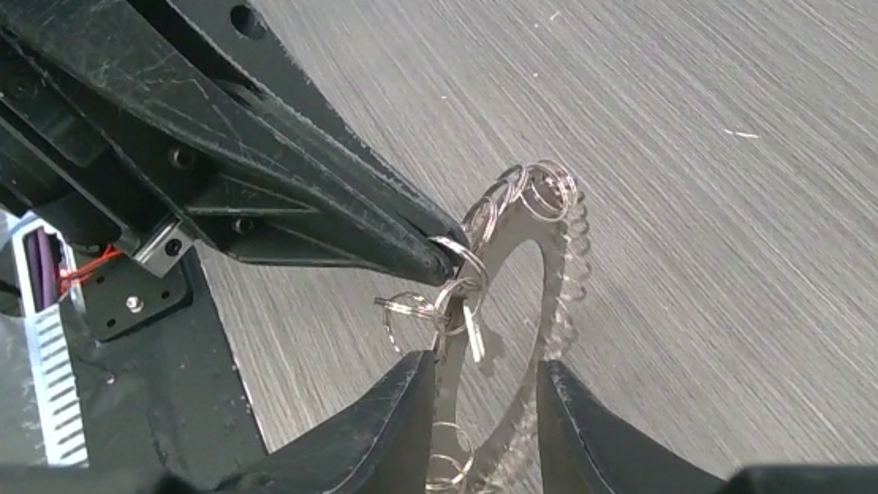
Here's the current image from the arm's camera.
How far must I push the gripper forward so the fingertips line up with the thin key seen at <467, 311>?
30 millimeters
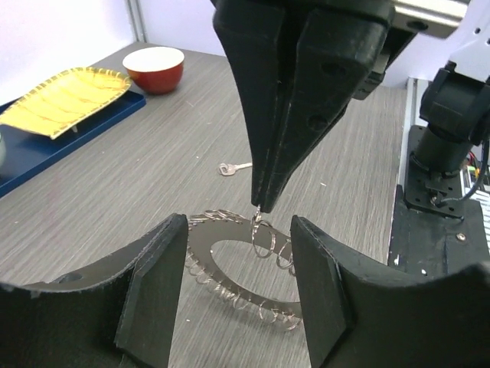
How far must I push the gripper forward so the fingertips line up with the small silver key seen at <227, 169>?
222 millimeters
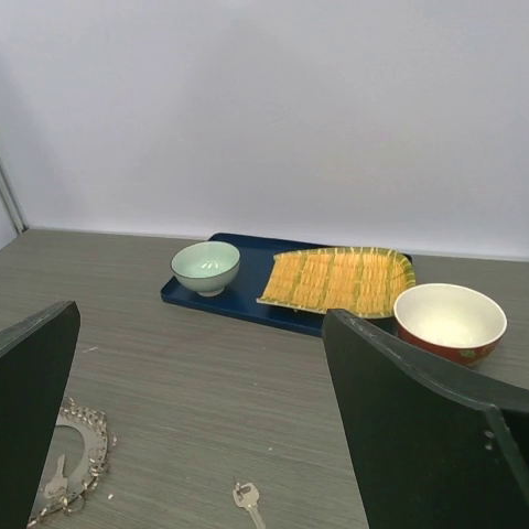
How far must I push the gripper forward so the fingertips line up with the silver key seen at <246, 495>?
14 millimeters
